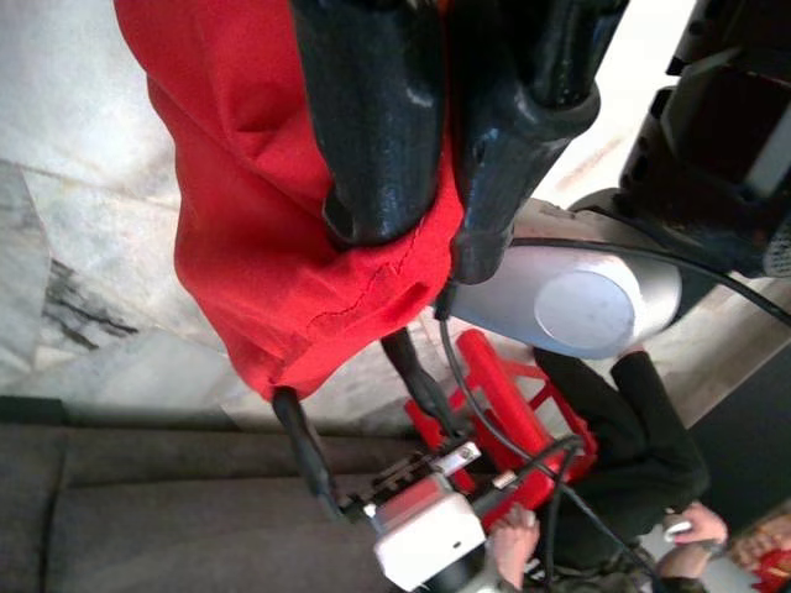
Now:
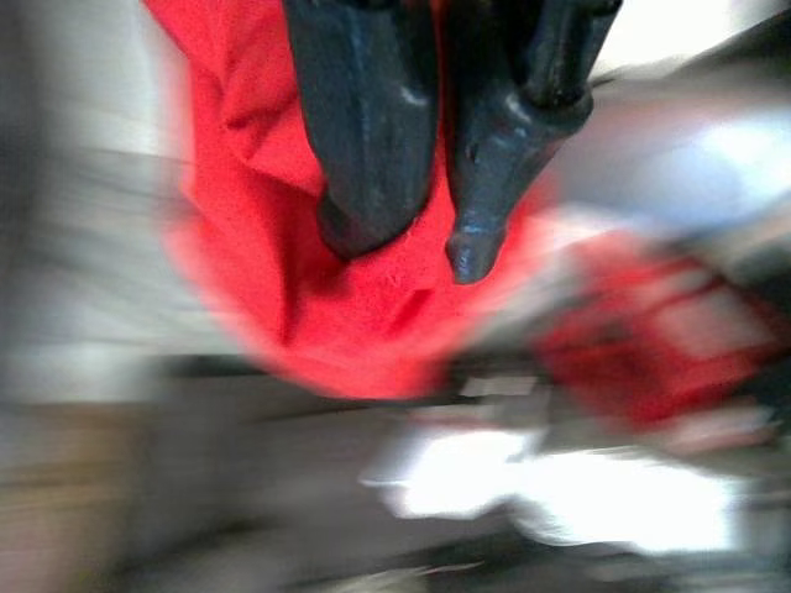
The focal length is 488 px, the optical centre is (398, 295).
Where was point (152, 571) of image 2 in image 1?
out of view
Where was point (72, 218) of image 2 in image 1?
out of view
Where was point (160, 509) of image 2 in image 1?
out of view
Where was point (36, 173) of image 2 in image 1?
out of view
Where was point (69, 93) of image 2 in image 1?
out of view
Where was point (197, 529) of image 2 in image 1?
out of view
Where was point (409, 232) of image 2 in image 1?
moved
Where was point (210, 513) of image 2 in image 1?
out of view
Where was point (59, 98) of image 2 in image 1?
out of view
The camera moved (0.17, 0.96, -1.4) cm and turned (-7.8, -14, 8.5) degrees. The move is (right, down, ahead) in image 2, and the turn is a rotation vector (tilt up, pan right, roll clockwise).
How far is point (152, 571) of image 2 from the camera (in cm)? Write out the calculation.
In image 1: out of view, so can't triangulate
Depth ≈ 77.1 cm
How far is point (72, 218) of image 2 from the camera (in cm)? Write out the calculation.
In image 1: out of view, so can't triangulate
Depth ≈ 84.4 cm
